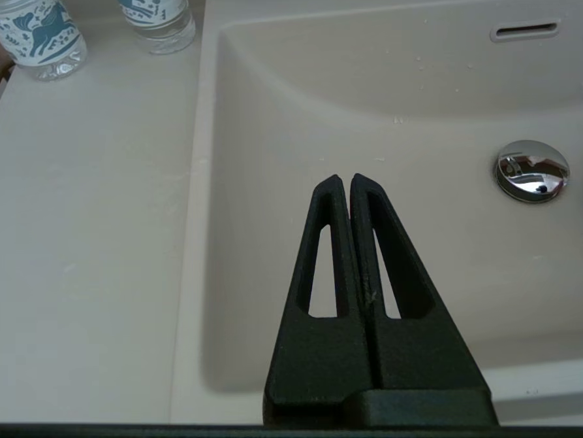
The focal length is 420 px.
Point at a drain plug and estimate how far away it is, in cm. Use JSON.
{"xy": [531, 169], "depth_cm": 41.0}
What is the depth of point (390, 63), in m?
0.418
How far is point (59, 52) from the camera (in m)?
0.425
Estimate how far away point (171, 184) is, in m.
0.365
